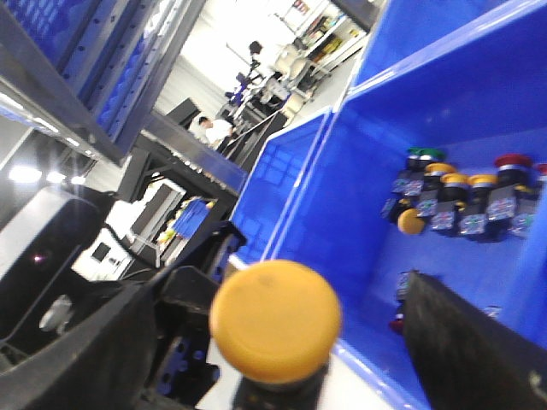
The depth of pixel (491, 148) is 0.54 meters.
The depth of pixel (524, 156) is 0.46 meters.
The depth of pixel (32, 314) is 0.19 meters.
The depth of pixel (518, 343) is 0.08 meters.
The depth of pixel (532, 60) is 0.39 meters.
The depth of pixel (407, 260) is 0.60 meters.
